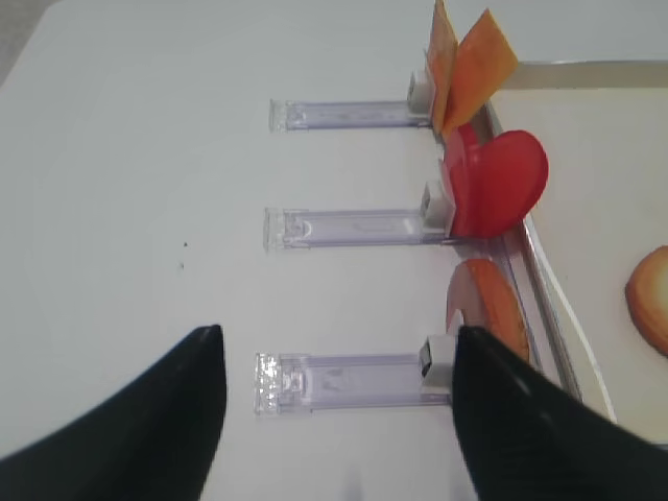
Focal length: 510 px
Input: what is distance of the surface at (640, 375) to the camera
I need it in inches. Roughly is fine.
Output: 13 inches
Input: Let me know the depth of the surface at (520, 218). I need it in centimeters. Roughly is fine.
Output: 36 centimeters
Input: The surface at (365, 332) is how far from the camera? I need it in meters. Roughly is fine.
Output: 0.36 meters
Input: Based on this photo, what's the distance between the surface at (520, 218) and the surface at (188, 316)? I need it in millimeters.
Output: 245 millimeters
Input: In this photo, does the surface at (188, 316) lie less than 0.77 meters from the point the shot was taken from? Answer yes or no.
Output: Yes
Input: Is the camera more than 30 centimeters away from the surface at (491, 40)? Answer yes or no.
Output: Yes
